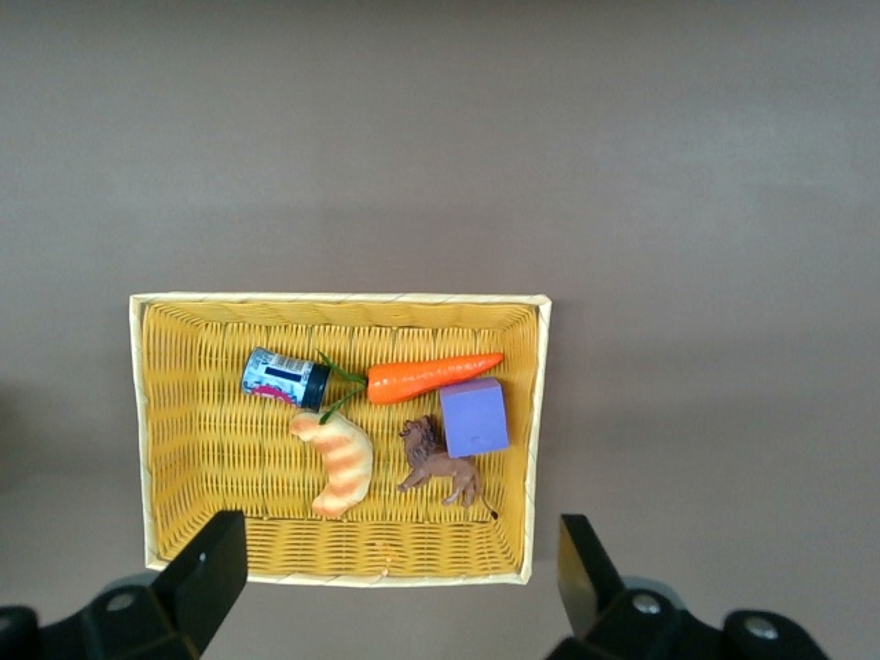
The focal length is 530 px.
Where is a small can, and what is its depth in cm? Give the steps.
Position in the image: (294, 381)
Edge pixels: (245, 367), (324, 389)
Span in the image = √((324 − 245)² + (389 − 367)²) = 82 px
Physical span ≈ 7.9 cm
Depth = focal length × physical span ÷ span in the image = 530 × 7.9 ÷ 82 = 51.1 cm
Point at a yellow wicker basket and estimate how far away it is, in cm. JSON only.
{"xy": [217, 446], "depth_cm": 57.1}
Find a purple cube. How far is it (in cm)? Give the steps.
Position in the image: (475, 420)
Edge pixels: (469, 381), (479, 453)
Span in the image = √((479 − 469)² + (453 − 381)²) = 73 px
Physical span ≈ 7.0 cm
Depth = focal length × physical span ÷ span in the image = 530 × 7.0 ÷ 73 = 50.8 cm
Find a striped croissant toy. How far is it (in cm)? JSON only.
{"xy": [340, 440], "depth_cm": 53.6}
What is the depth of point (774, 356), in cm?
57.1
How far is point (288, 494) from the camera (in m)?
0.580
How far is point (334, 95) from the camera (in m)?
0.526
